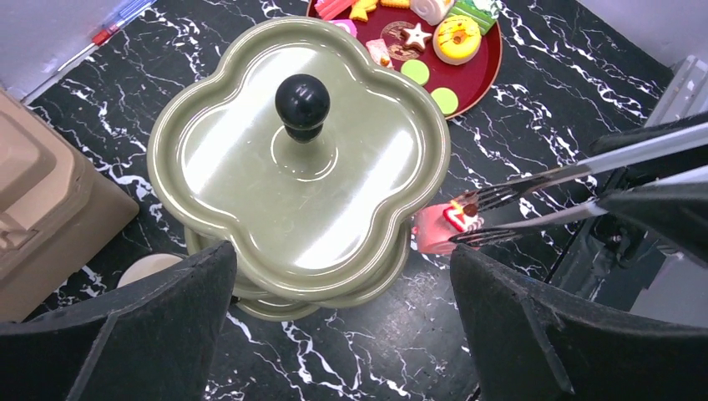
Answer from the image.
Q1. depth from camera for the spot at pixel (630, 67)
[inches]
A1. 23.8

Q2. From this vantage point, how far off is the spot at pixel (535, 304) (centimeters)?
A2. 8.4

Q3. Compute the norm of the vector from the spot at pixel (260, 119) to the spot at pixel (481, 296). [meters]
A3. 0.197

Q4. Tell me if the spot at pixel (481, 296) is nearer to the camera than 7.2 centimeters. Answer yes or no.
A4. No

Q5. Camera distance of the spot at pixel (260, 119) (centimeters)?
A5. 25.7

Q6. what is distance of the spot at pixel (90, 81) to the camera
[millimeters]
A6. 500

